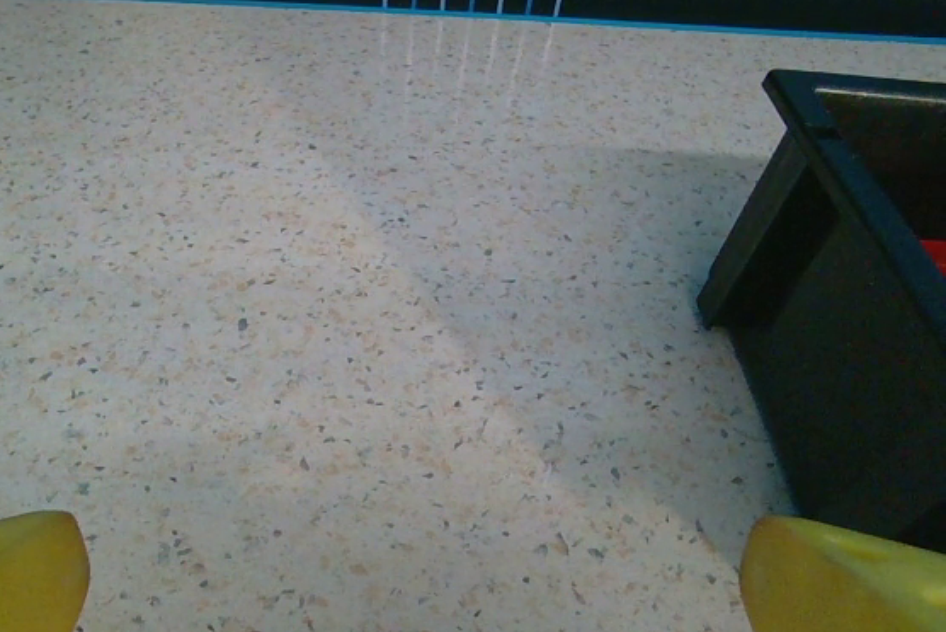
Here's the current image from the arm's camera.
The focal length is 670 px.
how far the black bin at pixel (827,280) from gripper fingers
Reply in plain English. The gap from the gripper tips to the black bin at pixel (827,280) is around 5.7 in.
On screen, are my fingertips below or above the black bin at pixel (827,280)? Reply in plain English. In the image, the fingertips are below the black bin at pixel (827,280).
